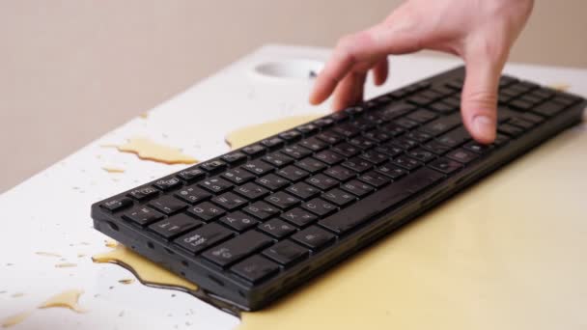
- The black keyboard at <323, 187> — depth in m? Round it. Answer in a sentence.
- That's 0.71m.
- Compute the depth of the spacebar key at <380, 201> in camera coordinates. (in m) Round it. Tell me briefly.
- Estimated at 0.70m.
- Compute the depth of the ctrl key at <255, 268> in camera coordinates. (in m) Round it. Tell me briefly.
- About 0.61m from the camera.
- The point at <237, 253> or the point at <488, 118>, farther from camera? Answer in a sentence.
- The more distant is the point at <488, 118>.
- Camera-to-point at <282, 234> range in m? Round it. Answer in a sentence.
- It's about 0.64m away.
- In this picture, how far from the camera is the point at <318, 234> in m? Round it. Tell me briefly.
- 0.65m.
